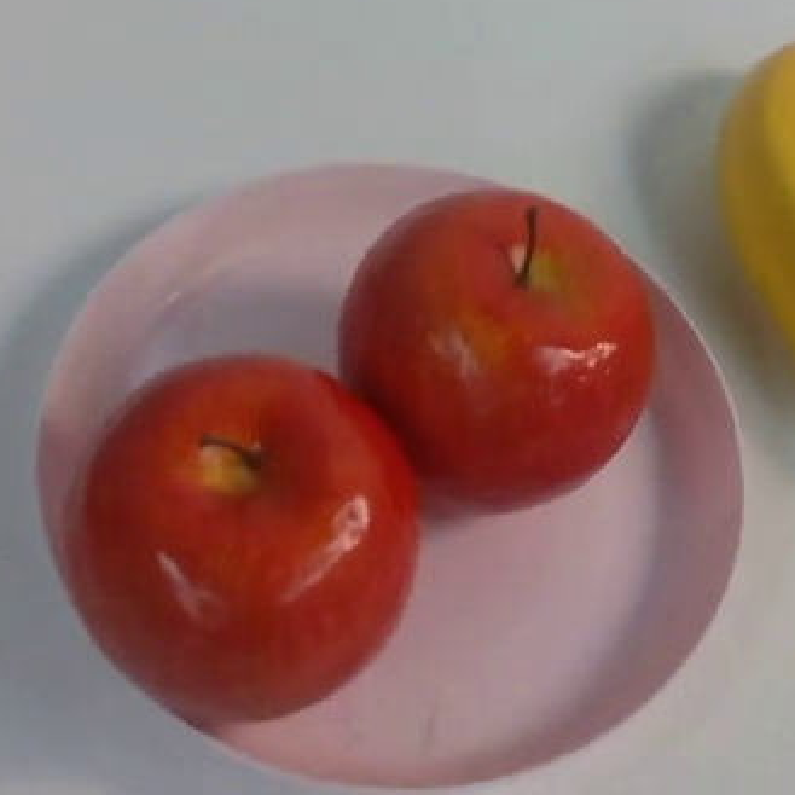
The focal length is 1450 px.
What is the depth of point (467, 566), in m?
0.376
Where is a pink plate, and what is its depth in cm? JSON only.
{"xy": [556, 612], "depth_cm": 37.1}
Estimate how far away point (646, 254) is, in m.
0.448
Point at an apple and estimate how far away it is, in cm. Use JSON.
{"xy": [245, 506], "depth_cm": 30.3}
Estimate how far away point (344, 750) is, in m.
0.346
